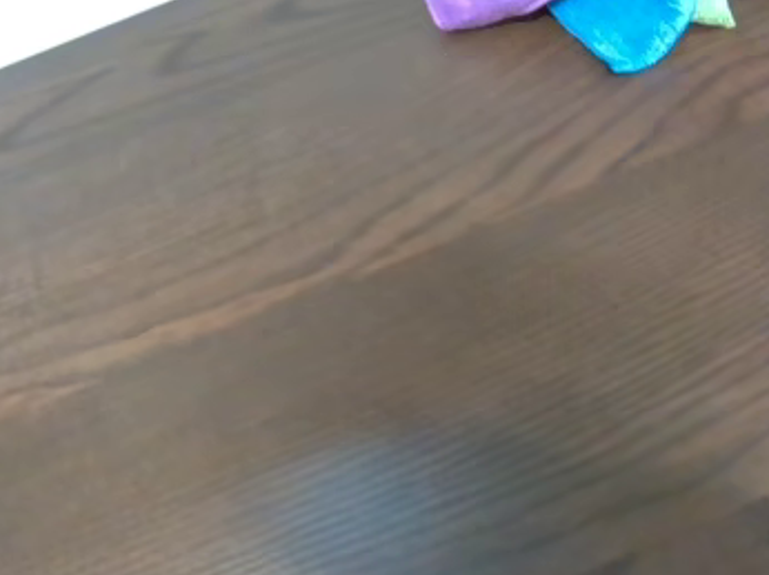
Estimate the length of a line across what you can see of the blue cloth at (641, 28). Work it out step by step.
Actual size ≈ 6.7 cm
Edges: (567, 28), (685, 28)
Apparent size = 685 - 567 = 118 px
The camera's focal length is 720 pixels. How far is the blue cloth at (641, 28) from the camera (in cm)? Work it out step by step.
Depth = focal length * actual size / apparent size = 720 * 6.7 / 118 = 40.9 cm
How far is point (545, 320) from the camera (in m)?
0.339
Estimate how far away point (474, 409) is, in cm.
32.0
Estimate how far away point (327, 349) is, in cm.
35.5
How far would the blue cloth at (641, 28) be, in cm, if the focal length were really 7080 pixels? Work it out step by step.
Depth = focal length * actual size / apparent size = 7080 * 6.7 / 118 = 402.0 cm
